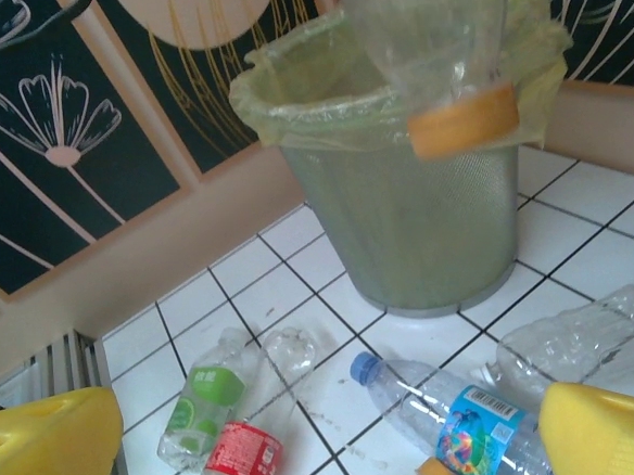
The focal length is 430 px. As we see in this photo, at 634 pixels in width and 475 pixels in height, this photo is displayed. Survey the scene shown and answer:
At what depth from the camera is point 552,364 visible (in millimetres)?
390

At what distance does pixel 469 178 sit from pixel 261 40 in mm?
480

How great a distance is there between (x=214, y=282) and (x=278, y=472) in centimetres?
33.7

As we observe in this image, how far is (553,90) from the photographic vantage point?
0.341 m

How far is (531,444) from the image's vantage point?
0.969ft

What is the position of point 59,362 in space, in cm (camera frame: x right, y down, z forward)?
(-40.6, 19.8, 66.7)

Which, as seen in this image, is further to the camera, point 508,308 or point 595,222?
point 595,222

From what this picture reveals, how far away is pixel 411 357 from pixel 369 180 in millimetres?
207

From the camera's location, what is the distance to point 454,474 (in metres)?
0.325

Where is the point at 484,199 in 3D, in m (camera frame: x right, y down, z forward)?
(0.154, -0.035, 0.393)

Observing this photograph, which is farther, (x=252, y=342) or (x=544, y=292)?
(x=252, y=342)

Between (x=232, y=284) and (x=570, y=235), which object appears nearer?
(x=570, y=235)

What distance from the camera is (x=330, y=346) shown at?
1.658 feet

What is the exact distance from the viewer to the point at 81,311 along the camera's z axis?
0.715 meters

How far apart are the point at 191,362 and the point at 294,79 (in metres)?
0.380

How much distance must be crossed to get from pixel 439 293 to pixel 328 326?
5.77 inches

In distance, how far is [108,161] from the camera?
65.1 centimetres

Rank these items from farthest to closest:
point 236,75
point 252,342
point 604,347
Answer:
point 236,75 → point 252,342 → point 604,347

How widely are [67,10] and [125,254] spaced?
0.358 m

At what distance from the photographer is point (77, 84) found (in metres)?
0.595

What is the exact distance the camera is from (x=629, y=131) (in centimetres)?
51.8

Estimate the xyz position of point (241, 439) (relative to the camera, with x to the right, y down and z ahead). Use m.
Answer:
(-0.069, 0.185, 0.384)

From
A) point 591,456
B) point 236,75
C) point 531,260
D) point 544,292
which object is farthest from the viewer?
point 236,75
